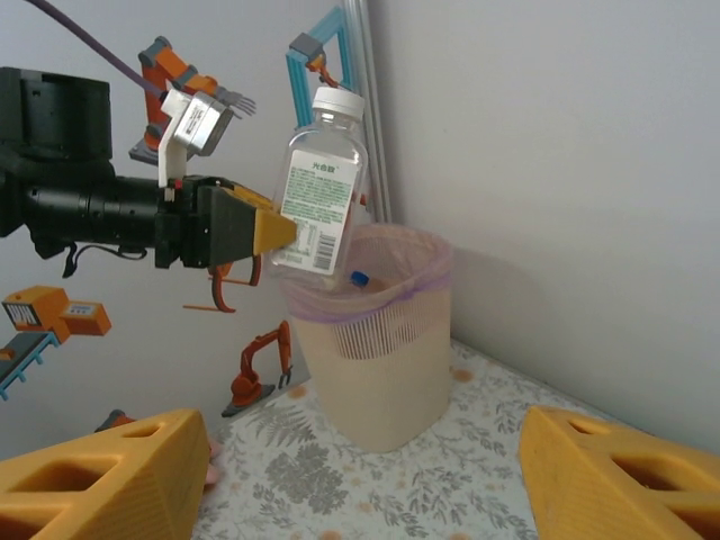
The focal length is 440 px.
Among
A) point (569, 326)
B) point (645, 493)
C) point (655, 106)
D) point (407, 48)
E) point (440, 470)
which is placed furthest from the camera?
point (407, 48)

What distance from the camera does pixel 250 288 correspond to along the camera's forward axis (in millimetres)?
880

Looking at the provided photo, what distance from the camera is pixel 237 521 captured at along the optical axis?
645 mm

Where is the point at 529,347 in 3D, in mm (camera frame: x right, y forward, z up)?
(330, 868, -153)

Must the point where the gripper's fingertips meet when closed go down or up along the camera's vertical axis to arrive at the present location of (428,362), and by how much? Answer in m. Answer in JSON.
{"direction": "down", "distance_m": 0.113}

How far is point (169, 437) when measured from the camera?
0.254 feet

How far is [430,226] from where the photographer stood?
983 millimetres

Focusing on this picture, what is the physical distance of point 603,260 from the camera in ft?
2.245

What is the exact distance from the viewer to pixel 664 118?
0.555 metres

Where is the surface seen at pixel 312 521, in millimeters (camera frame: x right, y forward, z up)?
(-70, 628, -360)

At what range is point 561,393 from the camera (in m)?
0.785

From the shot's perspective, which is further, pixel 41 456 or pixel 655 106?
pixel 655 106

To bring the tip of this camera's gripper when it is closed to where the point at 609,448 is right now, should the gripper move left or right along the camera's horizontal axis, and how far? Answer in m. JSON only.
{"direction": "right", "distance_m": 0.040}

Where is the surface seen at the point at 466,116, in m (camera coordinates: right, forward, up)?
(0.190, 0.801, 0.276)

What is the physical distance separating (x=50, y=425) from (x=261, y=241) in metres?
0.641

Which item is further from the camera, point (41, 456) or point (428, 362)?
point (428, 362)

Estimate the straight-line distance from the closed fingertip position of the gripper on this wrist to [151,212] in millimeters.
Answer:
293

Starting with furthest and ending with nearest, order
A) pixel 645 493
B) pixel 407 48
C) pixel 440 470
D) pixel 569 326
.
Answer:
pixel 407 48 > pixel 569 326 > pixel 440 470 > pixel 645 493

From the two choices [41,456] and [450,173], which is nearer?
[41,456]

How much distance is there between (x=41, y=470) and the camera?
0.067m

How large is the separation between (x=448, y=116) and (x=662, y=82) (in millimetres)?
362

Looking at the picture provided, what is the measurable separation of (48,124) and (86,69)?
1.344 feet

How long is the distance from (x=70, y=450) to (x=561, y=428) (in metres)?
0.085

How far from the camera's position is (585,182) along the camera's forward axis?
665mm

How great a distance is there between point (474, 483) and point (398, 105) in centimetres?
72.6

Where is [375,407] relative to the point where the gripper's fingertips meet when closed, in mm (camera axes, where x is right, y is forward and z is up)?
(21, 583, -178)

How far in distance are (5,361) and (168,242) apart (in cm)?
53.2
